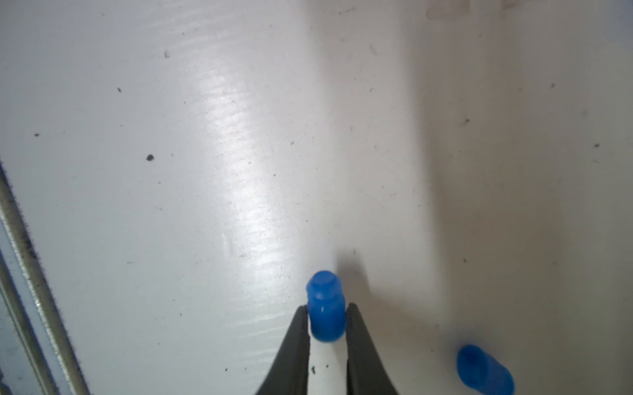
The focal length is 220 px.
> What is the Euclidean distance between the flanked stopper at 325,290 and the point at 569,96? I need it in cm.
12.7cm
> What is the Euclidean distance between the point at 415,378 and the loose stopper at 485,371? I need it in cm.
3.4cm
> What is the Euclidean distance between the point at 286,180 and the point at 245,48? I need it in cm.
5.7cm
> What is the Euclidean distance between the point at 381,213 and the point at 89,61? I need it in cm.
14.9cm
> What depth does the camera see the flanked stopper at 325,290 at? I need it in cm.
8.7cm
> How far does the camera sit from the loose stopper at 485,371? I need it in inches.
3.7in
